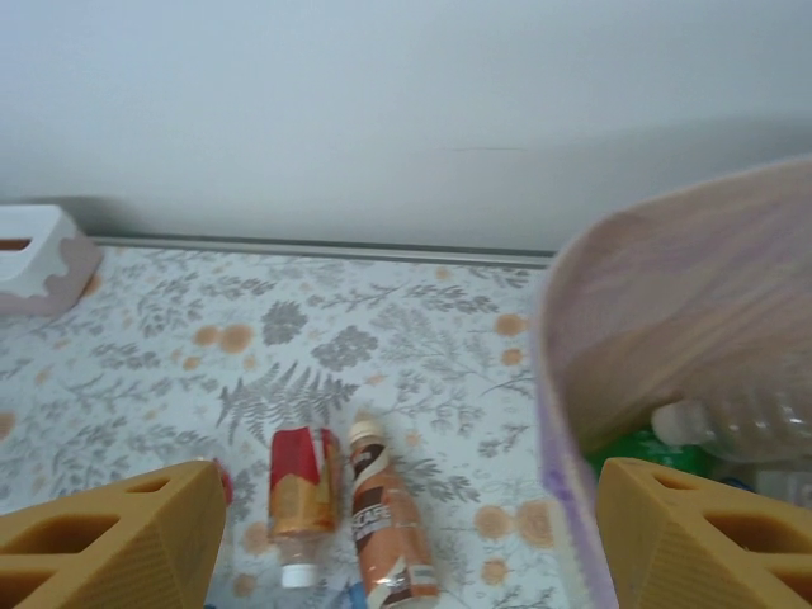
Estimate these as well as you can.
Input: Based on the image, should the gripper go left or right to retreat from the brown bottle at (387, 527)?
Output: Right
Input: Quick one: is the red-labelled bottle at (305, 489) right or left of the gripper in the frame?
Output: Left
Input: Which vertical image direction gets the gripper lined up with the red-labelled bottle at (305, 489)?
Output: Down
